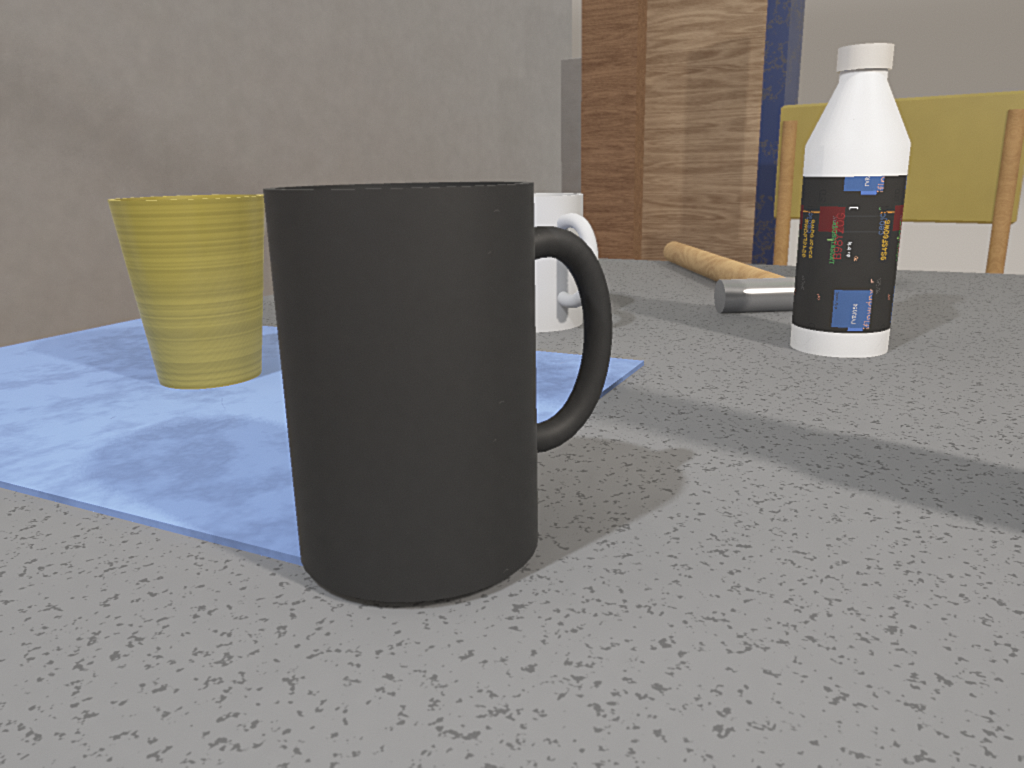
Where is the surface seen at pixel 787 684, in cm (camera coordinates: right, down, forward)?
(6.4, 6.9, 18.1)

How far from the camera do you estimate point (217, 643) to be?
201 millimetres

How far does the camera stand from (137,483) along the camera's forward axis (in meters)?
0.30

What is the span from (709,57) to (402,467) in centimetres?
259.1

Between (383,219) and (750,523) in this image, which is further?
(750,523)

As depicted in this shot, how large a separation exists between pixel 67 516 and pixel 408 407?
0.521ft

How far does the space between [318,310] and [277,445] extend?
0.514 ft

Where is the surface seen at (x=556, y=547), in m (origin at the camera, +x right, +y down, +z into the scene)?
(0.014, 0.052, 0.248)

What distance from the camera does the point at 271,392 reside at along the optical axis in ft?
1.37

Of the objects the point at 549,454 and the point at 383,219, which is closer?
the point at 383,219

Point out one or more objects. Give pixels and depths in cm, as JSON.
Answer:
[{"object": "hammer", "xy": [735, 291], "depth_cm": 61.0}, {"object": "bottle", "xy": [851, 213], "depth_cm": 45.6}]

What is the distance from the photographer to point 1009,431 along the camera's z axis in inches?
13.53

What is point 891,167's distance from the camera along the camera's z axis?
0.45m

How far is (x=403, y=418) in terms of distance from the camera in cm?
19.9

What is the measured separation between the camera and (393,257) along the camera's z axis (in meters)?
0.19

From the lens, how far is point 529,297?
21.6 cm

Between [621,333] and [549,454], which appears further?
[621,333]

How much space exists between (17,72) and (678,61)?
2.26 m
